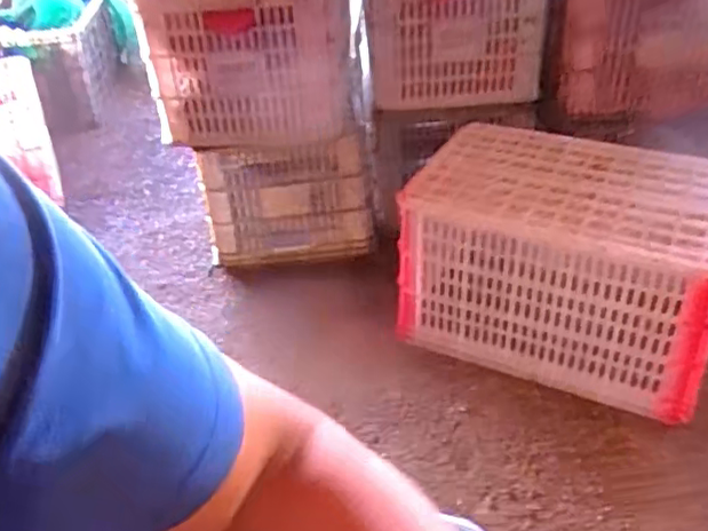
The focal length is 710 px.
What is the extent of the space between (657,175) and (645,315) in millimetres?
277

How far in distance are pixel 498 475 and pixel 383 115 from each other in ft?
2.703

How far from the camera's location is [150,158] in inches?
78.59

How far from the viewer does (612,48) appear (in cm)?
128.6

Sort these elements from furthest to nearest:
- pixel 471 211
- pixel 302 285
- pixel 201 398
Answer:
pixel 302 285 > pixel 471 211 > pixel 201 398

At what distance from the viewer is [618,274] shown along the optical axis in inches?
40.00

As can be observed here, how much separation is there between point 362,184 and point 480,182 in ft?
1.081

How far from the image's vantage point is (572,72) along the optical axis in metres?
1.347

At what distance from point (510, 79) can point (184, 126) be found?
0.627 meters

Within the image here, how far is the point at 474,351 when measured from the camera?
121.9 centimetres

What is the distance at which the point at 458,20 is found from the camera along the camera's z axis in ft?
4.838

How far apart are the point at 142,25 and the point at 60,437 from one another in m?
1.111

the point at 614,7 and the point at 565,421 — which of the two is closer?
the point at 565,421

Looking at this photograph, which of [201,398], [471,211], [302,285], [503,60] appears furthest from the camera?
[302,285]

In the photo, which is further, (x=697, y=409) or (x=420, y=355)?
(x=420, y=355)

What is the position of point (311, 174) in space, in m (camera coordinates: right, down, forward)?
(-0.084, -0.179, 1.409)

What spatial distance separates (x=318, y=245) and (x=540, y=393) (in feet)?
1.879

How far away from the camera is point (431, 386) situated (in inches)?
46.09

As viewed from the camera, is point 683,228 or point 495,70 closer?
point 683,228

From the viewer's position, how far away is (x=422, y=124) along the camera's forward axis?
1602 millimetres

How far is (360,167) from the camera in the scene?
4.639 feet

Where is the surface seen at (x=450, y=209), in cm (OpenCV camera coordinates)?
(15.4, -8.9, 114.4)

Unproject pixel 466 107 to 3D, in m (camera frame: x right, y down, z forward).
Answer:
(0.231, -0.326, 1.469)
